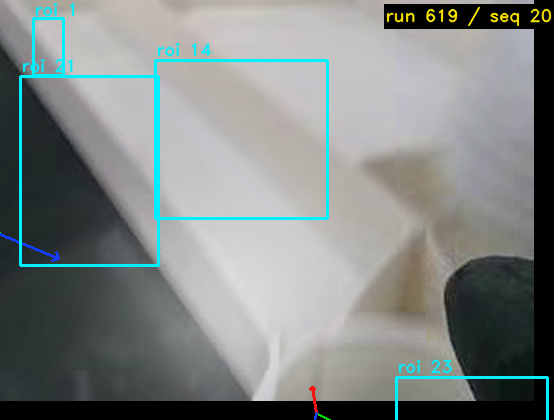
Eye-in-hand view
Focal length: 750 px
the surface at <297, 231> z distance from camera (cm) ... 21.3
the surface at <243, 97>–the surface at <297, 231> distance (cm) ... 8.8
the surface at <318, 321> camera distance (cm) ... 17.9
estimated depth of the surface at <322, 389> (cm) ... 15.3
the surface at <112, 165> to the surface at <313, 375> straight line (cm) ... 11.4
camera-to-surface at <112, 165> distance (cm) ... 24.2
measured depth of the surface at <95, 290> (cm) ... 21.8
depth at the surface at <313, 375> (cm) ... 15.7
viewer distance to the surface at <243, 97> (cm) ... 28.6
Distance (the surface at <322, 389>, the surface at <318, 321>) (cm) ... 2.7
